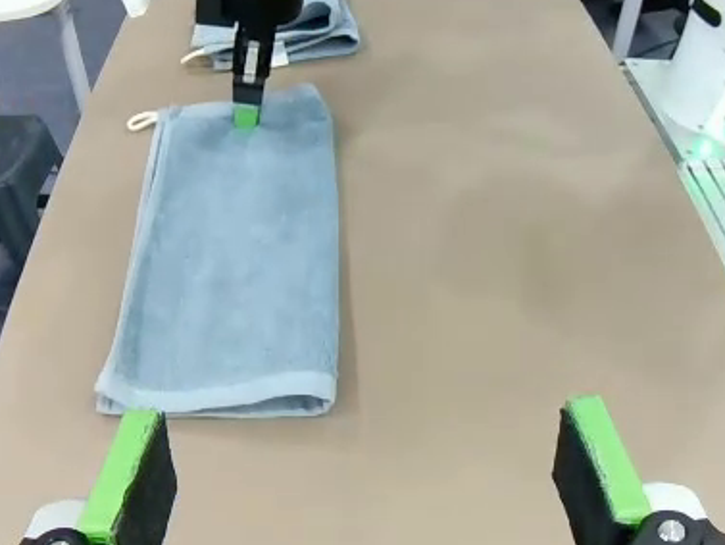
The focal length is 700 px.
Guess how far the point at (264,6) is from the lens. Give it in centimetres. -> 53.3
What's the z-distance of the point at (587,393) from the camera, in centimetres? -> 47.7
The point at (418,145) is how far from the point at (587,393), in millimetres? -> 292
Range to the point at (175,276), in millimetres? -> 540
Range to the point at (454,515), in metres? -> 0.419
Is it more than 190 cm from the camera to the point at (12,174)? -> no
